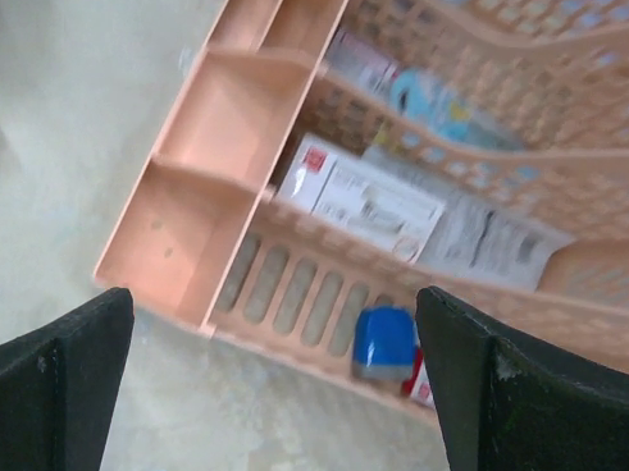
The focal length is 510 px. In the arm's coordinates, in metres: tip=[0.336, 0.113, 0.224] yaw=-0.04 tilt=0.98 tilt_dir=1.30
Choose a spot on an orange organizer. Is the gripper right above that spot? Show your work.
Orange organizer: pixel (231, 122)
Where the gripper would land: (179, 280)
Gap right in the picture: about 0.030 m
Gap up in the picture: about 0.105 m
Picture right, in the arm's axes = (cos(yaw), sin(yaw)) = (cos(-0.04), sin(-0.04)) = (0.999, -0.040)
Picture up, in the arm's axes = (-sin(yaw), cos(yaw)) = (0.040, 0.999)
Move = gap right * picture right + gap up * picture up = 0.030 * (0.999, -0.040) + 0.105 * (0.040, 0.999) = (0.034, 0.104) m
Goal = tip + move = (0.336, 0.113) + (0.034, 0.104) = (0.370, 0.217) m
Length of the move = sqrt(0.034^2 + 0.104^2) = 0.109 m
Lined up (within 0.02 m)? 0.109 >= 0.02, so no
